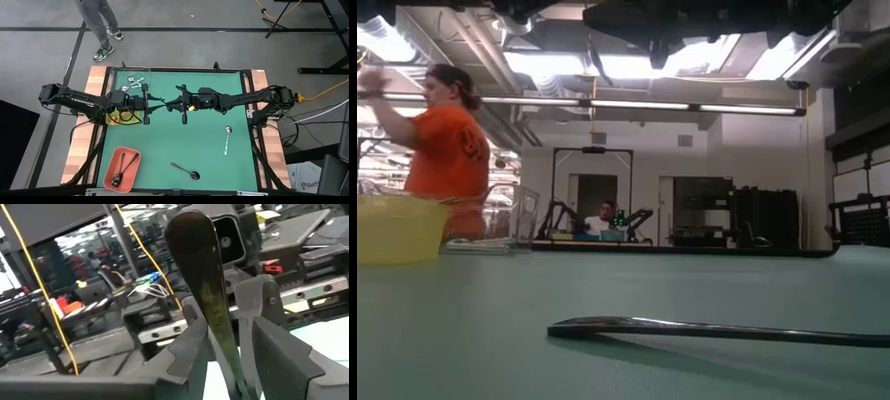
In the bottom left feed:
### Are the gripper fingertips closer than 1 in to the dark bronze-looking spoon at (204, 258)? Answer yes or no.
No.

